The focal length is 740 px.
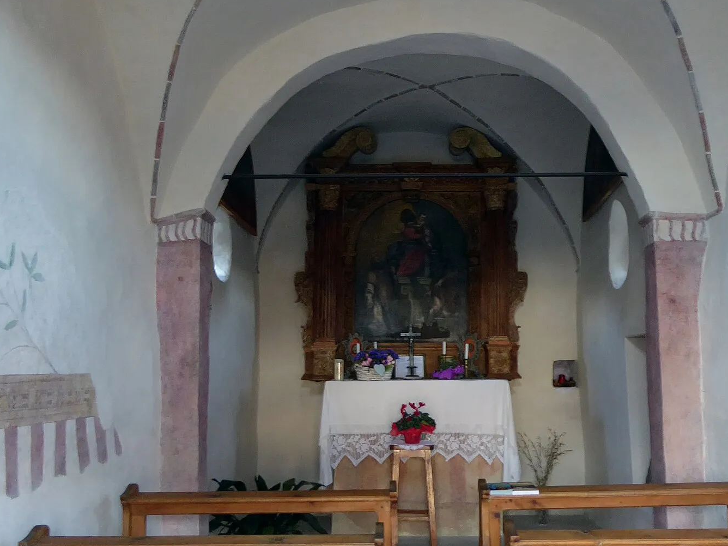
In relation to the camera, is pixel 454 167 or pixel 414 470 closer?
pixel 414 470

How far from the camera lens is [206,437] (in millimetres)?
4814

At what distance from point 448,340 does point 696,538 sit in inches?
206

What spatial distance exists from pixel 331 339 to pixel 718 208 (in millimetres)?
4363

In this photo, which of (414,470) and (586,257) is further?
(586,257)

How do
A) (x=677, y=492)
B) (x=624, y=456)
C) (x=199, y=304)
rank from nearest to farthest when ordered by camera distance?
(x=677, y=492) → (x=199, y=304) → (x=624, y=456)

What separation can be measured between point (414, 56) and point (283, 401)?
12.6ft

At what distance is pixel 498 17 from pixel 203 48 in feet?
6.46

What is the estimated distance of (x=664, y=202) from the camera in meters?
4.64

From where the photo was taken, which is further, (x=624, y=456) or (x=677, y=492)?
(x=624, y=456)

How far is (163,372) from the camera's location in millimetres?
4676

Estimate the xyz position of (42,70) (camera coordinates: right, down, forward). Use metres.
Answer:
(-1.43, -0.90, 3.42)

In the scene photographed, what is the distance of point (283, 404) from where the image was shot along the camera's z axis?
8.06 metres

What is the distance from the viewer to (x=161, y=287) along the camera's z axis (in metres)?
4.74

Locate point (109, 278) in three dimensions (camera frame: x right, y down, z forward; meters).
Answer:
(-1.35, 0.03, 4.03)

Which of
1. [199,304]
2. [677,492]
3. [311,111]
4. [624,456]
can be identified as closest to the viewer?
[677,492]

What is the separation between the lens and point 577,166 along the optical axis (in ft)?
25.2

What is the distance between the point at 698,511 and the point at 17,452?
146 inches

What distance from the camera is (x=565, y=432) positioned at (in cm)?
792

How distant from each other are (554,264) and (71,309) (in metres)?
5.86

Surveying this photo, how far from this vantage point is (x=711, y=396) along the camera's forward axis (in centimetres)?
437

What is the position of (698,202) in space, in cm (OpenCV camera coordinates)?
(210, -44, 461)

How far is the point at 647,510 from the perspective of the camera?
5.54 metres
